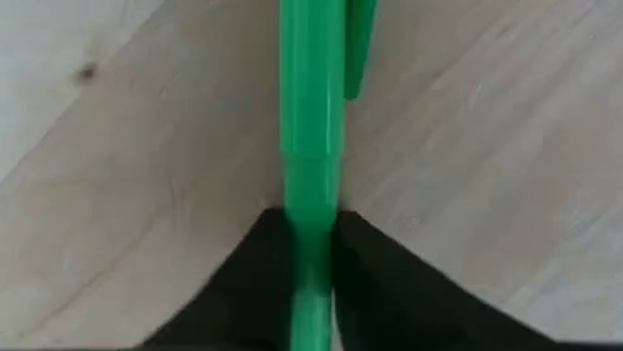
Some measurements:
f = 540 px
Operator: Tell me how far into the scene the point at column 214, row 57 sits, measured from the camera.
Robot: 0.082 m.
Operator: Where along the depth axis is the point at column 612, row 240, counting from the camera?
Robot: 0.103 m.
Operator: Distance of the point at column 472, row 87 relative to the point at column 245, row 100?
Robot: 0.036 m.
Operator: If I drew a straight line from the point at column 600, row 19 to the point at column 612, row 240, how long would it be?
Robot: 0.040 m.
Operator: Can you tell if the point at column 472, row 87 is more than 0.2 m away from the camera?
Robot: No.
